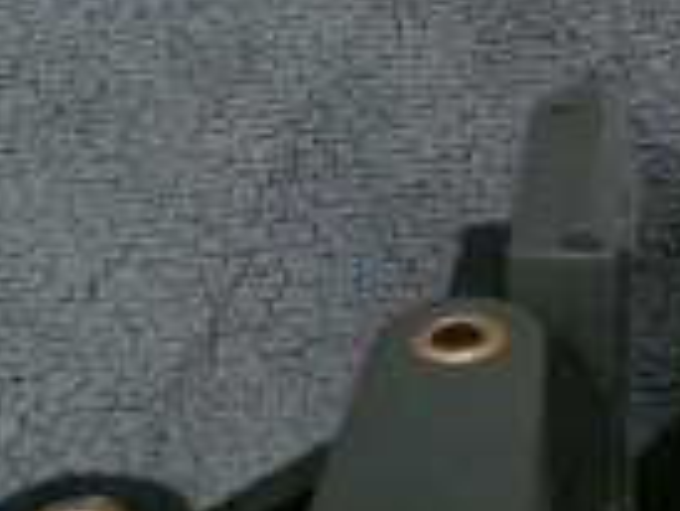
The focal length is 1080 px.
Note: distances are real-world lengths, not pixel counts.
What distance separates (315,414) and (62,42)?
50 mm

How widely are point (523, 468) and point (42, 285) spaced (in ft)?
0.20

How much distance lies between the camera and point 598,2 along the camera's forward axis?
10.8cm

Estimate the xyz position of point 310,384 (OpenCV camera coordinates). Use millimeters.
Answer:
(-2, 11, 98)

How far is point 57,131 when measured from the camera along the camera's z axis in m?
0.11

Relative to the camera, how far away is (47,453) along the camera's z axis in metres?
0.10

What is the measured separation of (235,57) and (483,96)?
0.03 metres

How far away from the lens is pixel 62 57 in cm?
11.9

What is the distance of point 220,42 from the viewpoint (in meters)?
0.12

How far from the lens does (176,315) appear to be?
102 millimetres

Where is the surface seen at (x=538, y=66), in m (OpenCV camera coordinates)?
(0.020, -0.019, 0.107)

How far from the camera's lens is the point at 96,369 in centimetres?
10.2

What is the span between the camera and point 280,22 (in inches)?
4.54

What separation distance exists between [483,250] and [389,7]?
3.8cm

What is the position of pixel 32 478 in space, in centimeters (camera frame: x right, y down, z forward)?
(-2.4, 1.8, 9.9)

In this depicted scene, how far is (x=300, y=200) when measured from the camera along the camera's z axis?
105 millimetres
